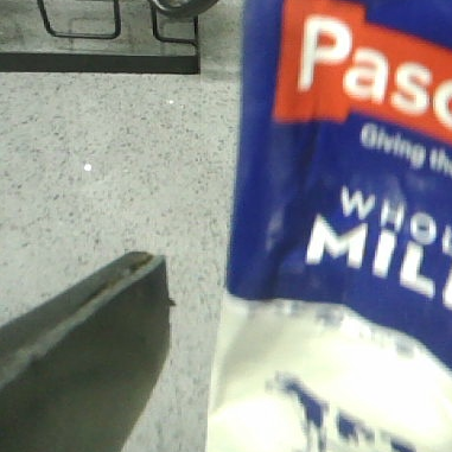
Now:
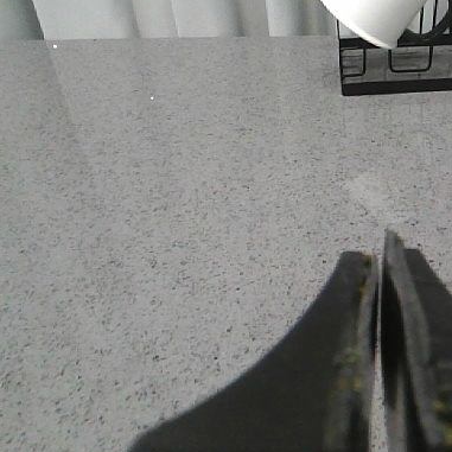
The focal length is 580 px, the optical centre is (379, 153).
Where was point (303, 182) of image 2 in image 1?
out of view
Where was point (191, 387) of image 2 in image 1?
out of view
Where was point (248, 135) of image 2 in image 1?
out of view
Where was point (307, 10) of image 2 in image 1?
out of view
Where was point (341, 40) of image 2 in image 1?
out of view
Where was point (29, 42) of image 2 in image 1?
out of view
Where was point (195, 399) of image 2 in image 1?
out of view
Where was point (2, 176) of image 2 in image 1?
out of view
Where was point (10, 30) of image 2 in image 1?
out of view
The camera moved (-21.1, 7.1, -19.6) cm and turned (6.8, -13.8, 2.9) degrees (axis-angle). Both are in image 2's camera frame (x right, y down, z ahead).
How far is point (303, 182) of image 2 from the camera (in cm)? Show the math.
In image 1: out of view, so can't triangulate
Depth: about 46.9 cm
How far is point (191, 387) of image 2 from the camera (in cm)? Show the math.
In image 1: out of view, so can't triangulate
Depth: about 30.7 cm
